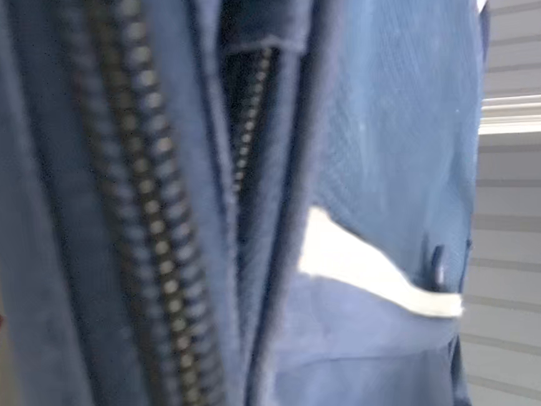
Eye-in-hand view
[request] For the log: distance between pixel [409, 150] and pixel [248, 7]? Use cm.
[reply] 8.4 cm
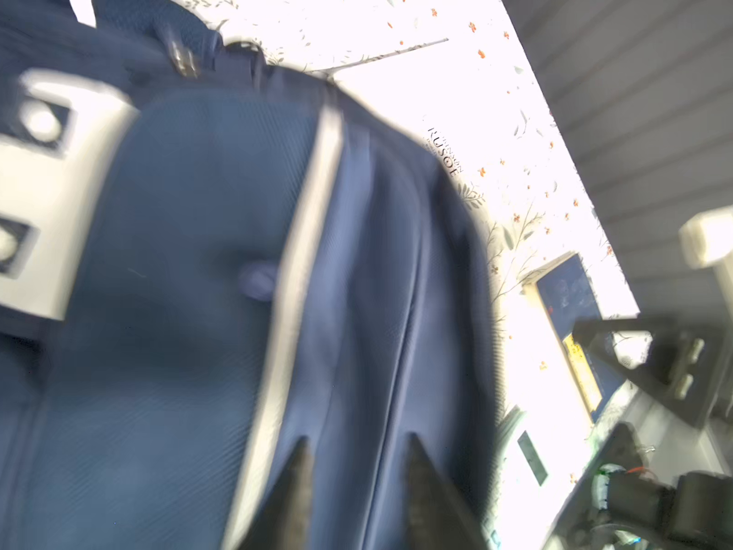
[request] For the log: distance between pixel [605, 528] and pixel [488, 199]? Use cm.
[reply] 41.0 cm
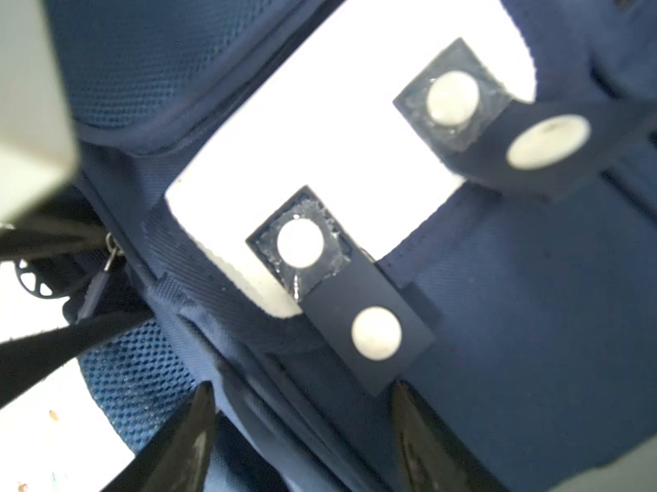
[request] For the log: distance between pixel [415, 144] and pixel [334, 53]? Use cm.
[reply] 3.5 cm
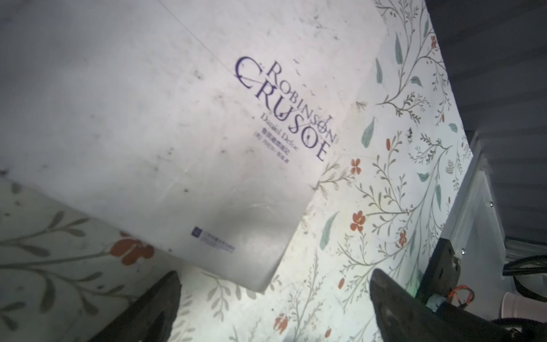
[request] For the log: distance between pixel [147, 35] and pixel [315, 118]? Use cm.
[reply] 9.7 cm
